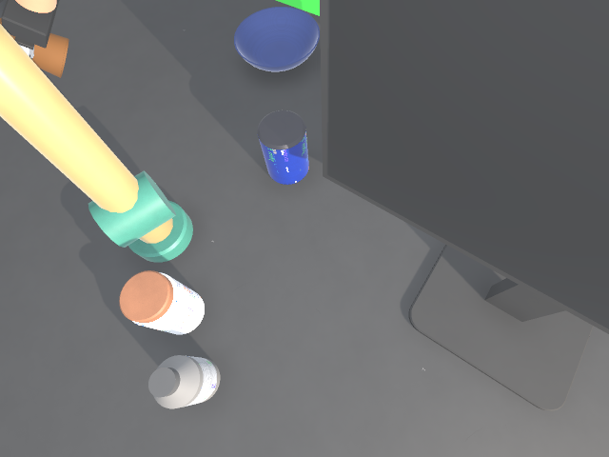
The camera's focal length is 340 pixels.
[request] Who's closer to the camera, the jar near 161,303 or the bowl near 277,38?
[reply] The jar.
[request] depth of pixel 560,369
[millimeters]
[reply] 453mm.
[request] Give me the depth of the monitor near 483,168. [millimeters]
[reply] 277mm.
